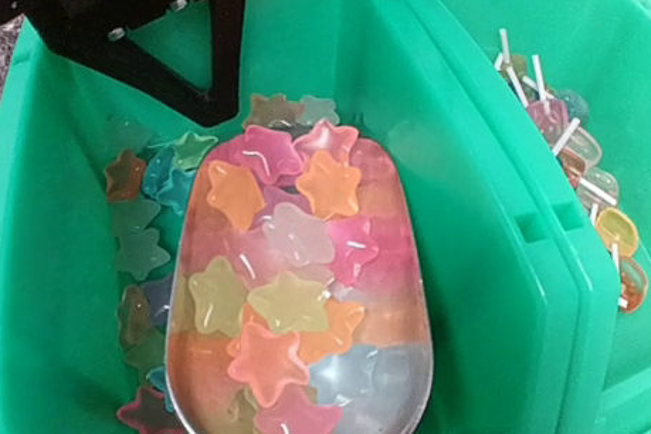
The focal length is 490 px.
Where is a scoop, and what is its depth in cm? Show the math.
Pixel: (301, 341)
Edge pixels: (168, 370), (431, 349)
Span in the image = √((431 − 168)² + (370 − 349)²) = 264 px
Actual span ≈ 5.4 cm
Depth = focal length × actual span / span in the image = 490 × 5.4 / 264 = 10.0 cm
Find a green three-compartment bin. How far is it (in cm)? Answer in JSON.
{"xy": [553, 383], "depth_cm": 9.0}
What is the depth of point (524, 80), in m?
0.186
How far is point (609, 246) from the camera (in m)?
0.167
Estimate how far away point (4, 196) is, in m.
0.095
